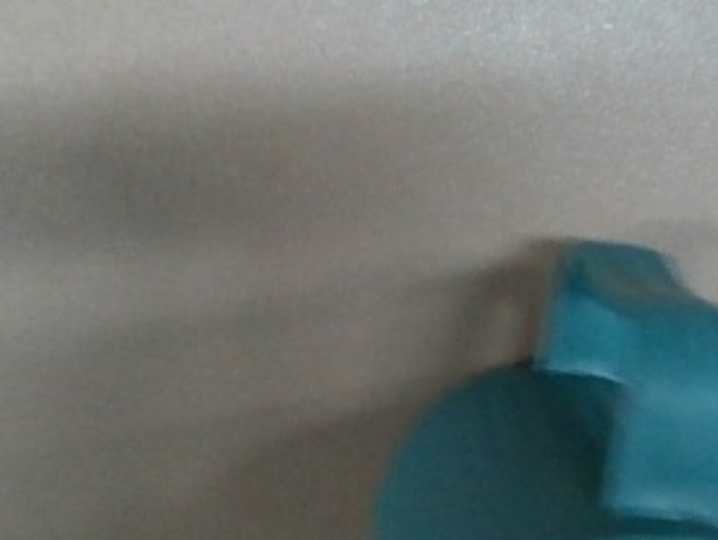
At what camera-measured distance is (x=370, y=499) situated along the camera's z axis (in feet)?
0.700

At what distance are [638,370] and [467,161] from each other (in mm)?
85

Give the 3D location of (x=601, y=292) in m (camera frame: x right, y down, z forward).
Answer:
(0.037, 0.004, 0.152)

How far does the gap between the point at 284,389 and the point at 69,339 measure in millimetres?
45

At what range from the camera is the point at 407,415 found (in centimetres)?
21.0

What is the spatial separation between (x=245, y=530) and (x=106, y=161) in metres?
0.082

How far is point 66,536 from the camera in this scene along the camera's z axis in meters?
0.218

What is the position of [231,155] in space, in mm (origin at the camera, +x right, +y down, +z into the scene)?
(-24, -22, 202)

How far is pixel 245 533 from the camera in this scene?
0.216m

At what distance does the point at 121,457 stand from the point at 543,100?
0.113 meters

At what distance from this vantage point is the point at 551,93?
19.7 cm

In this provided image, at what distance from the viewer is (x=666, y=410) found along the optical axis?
12.1 cm

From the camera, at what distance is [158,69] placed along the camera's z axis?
0.656 ft

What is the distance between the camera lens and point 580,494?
0.431 ft

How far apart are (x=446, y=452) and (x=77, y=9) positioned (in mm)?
108

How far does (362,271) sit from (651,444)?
9.2cm

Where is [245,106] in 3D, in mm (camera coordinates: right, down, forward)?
(-22, -31, 200)

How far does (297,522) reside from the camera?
0.215 metres
